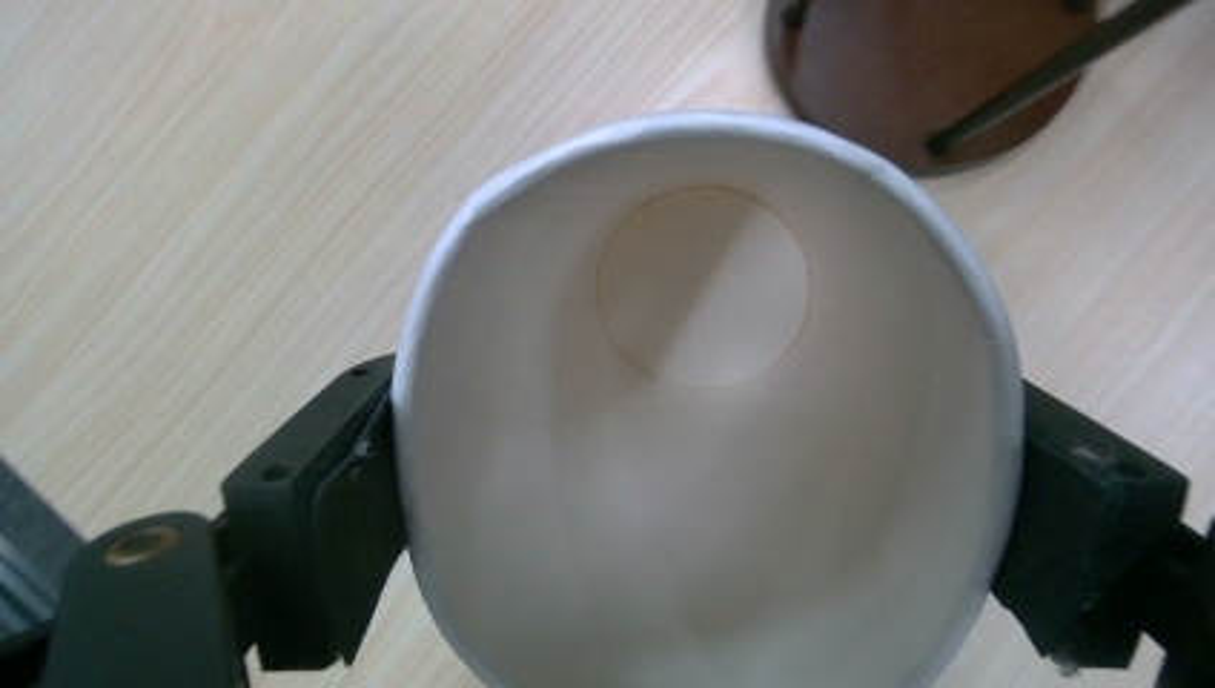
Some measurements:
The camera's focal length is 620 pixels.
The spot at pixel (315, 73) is 0.000m above the work surface.
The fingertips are 0.109m off the work surface.
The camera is 0.223m above the work surface.
